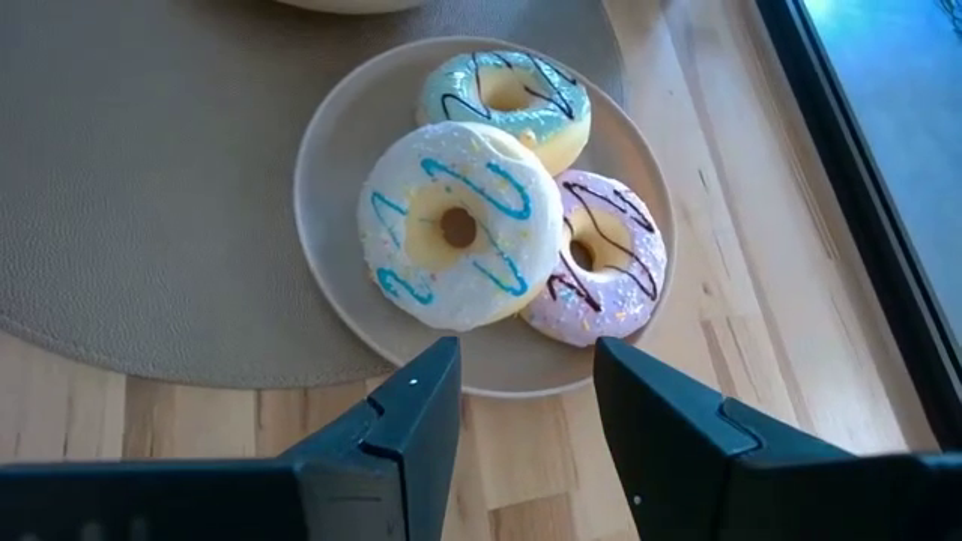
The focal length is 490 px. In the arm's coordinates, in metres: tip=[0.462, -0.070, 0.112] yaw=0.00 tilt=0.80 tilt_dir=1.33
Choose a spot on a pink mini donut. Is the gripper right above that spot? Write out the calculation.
Pink mini donut: pixel (595, 301)
Going straight down, the gripper lands at: (448, 417)
Gap right in the image ~ 0.057 m
Gap up in the image ~ 0.047 m
Image right, in the arm's axes = (cos(yaw), sin(yaw)) = (cos(0.00), sin(0.00)) = (1.000, 0.000)
Image up, in the arm's axes = (-sin(yaw), cos(yaw)) = (0.000, 1.000)
Move = gap right * image right + gap up * image up = 0.057 * (1.000, 0.000) + 0.047 * (0.000, 1.000) = (0.057, 0.047) m
Goal = tip + move = (0.462, -0.070) + (0.057, 0.047) = (0.519, -0.023) m
Distance to move = sqrt(0.057**2 + 0.047**2) = 0.074 m
Lined up (within 0.02 m)? 0.074 >= 0.02, so no
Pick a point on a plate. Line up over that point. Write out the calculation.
Plate: pixel (519, 365)
Going straight down, the gripper lands at: (448, 417)
Gap right in the image ~ 0.028 m
Gap up in the image ~ 0.021 m
Image right, in the arm's axes = (cos(yaw), sin(yaw)) = (cos(0.00), sin(0.00)) = (1.000, 0.000)
Image up, in the arm's axes = (-sin(yaw), cos(yaw)) = (0.000, 1.000)
Move = gap right * image right + gap up * image up = 0.028 * (1.000, 0.000) + 0.021 * (0.000, 1.000) = (0.028, 0.021) m
Goal = tip + move = (0.462, -0.070) + (0.028, 0.021) = (0.490, -0.049) m
Distance to move = sqrt(0.028**2 + 0.021**2) = 0.035 m
Lined up before the move (within 0.02 m)? 0.035 >= 0.02, so no
